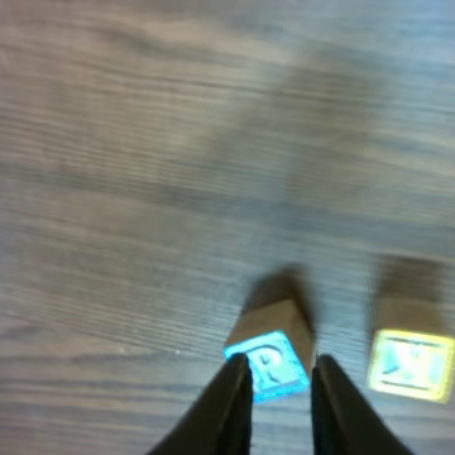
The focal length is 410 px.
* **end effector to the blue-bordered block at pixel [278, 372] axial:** 2.3 in
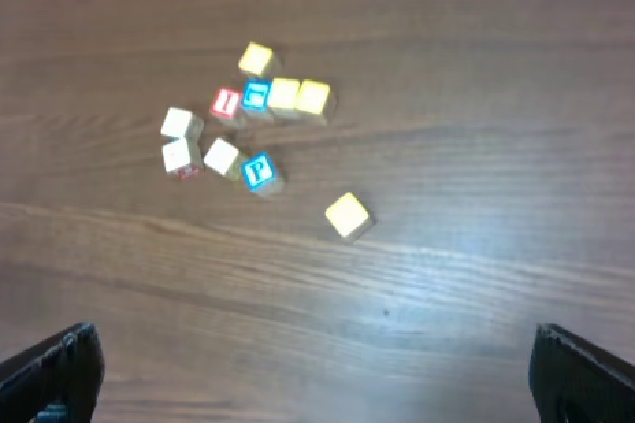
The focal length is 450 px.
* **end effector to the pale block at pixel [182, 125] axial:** 15.2 in
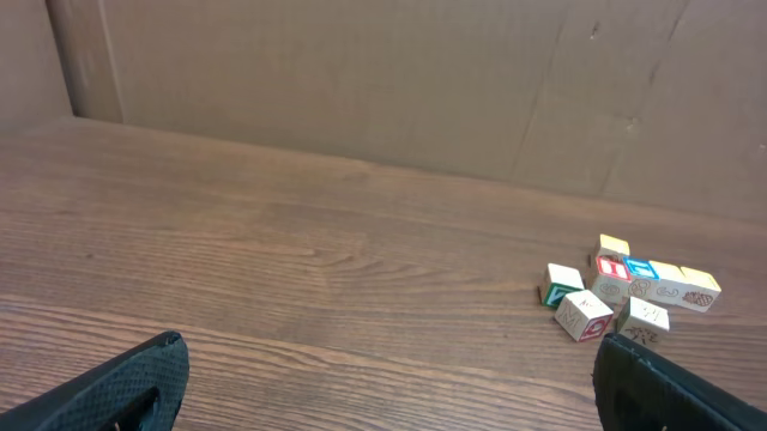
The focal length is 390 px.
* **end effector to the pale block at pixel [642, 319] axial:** 7.4 in
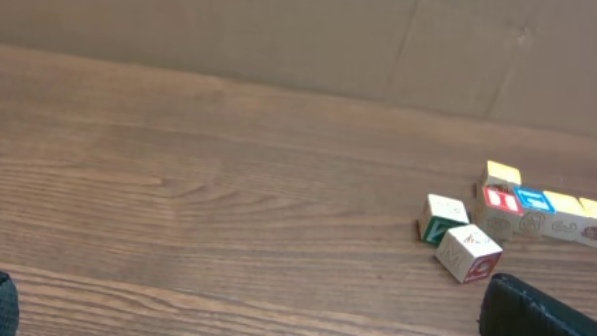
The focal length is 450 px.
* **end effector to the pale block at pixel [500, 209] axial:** 9.7 in
